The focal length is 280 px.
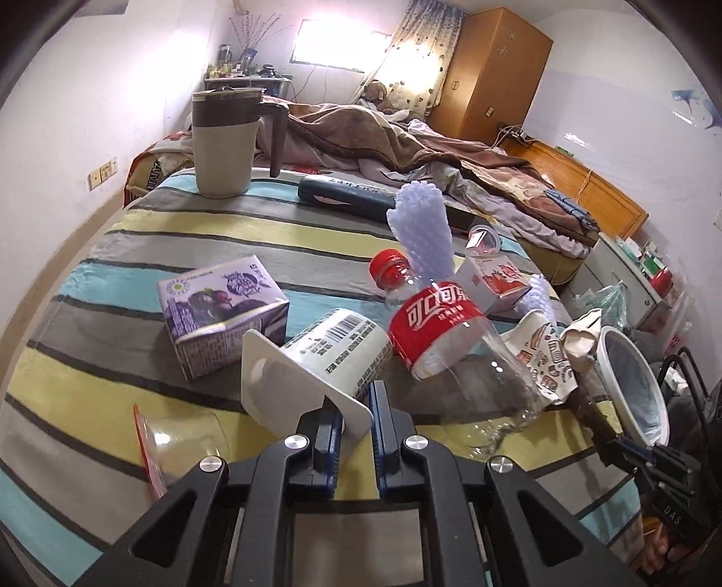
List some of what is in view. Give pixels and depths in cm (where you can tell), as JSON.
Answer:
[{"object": "white yogurt cup", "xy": [334, 356], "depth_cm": 11.8}, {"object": "purple carton", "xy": [221, 311], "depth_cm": 13.7}, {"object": "striped blanket", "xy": [136, 225], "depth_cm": 21.6}, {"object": "clear cola bottle", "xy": [432, 329]}]

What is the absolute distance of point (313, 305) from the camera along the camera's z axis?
206 millimetres

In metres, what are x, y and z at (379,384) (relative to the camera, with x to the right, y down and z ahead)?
(0.009, 0.029, 0.118)

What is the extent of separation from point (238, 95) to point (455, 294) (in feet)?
0.97

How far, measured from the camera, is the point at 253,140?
262mm

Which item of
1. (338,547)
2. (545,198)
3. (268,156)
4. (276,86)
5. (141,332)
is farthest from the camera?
(276,86)

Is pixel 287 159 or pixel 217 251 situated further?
pixel 287 159

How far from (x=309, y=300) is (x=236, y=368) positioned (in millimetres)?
78

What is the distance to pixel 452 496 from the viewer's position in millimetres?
55

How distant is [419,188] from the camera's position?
0.503 ft

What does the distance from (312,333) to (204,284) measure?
0.253ft

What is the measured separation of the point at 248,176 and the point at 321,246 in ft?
0.50

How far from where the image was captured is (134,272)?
17.7 cm

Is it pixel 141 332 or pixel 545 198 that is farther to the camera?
pixel 545 198

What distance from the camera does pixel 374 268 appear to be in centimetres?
21.1

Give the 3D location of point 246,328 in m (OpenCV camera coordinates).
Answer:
(-0.060, 0.006, 0.141)

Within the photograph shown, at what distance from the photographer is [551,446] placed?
163 mm

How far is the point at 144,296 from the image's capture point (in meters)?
0.17
